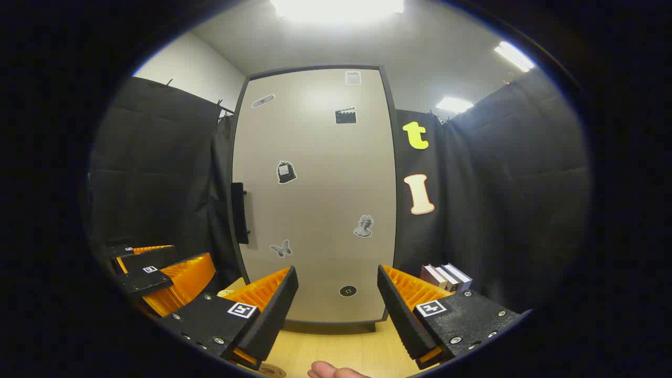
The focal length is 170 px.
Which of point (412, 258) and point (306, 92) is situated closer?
point (306, 92)

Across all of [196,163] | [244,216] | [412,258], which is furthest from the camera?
[412,258]

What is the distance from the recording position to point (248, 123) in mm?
330

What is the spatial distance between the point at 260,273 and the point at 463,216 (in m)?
0.996

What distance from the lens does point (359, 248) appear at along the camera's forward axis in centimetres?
33.4

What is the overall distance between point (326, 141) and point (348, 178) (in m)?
0.098

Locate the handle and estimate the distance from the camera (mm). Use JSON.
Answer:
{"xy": [239, 212], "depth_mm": 304}

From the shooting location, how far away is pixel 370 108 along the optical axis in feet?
1.039

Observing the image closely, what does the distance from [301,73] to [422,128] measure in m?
1.159

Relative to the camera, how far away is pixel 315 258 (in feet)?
1.112

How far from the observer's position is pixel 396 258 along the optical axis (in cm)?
33.1

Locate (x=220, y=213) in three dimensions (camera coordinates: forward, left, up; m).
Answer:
(0.890, 0.756, -0.153)

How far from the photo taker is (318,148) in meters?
0.328

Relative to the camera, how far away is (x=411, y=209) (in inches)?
44.32

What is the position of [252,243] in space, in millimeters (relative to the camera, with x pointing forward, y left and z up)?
(341, 198, -135)

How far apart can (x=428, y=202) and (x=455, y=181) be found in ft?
0.861

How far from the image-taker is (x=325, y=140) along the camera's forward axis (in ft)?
1.071

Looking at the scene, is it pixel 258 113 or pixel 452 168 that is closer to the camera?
pixel 258 113
